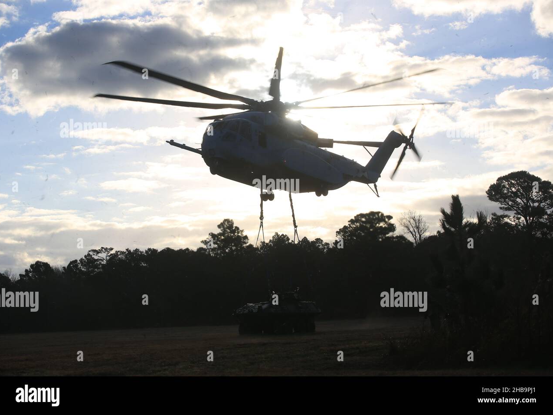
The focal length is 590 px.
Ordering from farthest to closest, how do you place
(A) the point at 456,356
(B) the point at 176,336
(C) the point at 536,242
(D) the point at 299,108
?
(C) the point at 536,242, (B) the point at 176,336, (D) the point at 299,108, (A) the point at 456,356

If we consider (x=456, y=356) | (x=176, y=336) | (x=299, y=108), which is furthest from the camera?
(x=176, y=336)

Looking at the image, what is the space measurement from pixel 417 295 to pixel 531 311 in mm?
36502

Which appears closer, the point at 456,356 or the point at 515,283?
the point at 456,356

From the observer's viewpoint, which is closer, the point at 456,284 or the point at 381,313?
the point at 456,284

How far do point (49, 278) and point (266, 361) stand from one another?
56.0m

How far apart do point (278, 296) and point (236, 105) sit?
14797mm

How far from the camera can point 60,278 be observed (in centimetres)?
6960

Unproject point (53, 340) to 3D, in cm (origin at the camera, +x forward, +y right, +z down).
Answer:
(3748, -1407, 838)

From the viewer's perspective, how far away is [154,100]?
18168 millimetres

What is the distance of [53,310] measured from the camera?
56.6 meters

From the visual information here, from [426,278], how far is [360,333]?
11651mm

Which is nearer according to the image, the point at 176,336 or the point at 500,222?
the point at 176,336

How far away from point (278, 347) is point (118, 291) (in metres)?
39.1

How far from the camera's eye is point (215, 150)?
2058 cm

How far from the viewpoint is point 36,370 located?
17.9 metres

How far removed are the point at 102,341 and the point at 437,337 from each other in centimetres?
2090

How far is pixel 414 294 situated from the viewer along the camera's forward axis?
187 ft

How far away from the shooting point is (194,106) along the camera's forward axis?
19.6 metres

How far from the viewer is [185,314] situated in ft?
185

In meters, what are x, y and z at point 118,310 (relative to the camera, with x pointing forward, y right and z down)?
(57.01, -15.19, 9.91)

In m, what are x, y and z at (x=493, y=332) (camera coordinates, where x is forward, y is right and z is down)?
(17.94, 6.56, 3.77)

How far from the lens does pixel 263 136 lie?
70.7 feet
